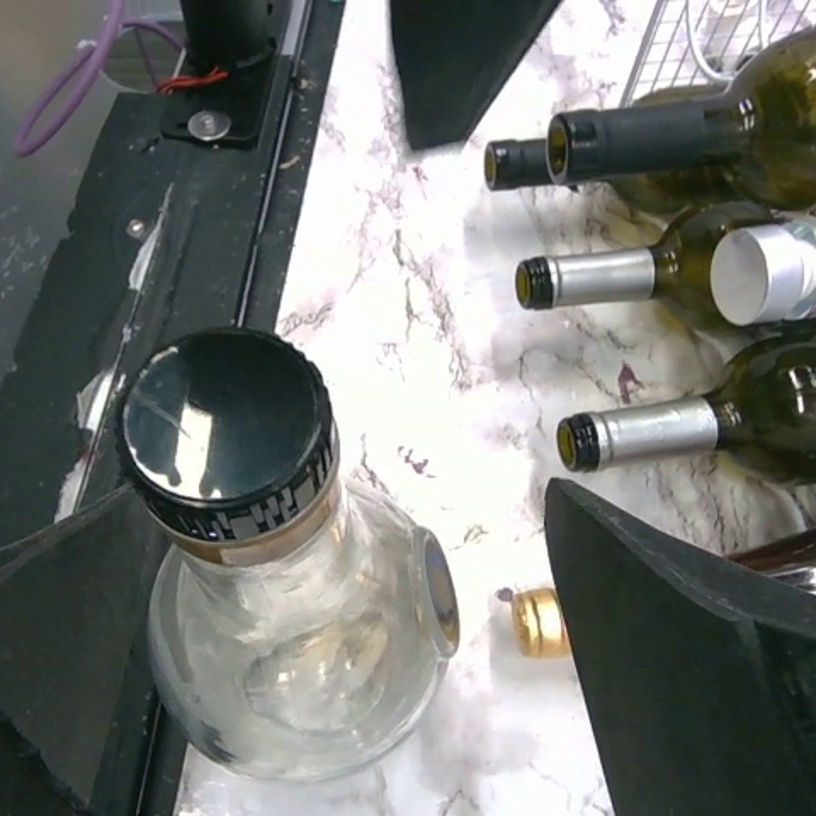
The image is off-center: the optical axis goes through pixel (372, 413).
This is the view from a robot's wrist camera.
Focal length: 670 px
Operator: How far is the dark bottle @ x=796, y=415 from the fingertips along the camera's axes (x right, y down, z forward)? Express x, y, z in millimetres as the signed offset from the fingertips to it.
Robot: (201, -18, 154)
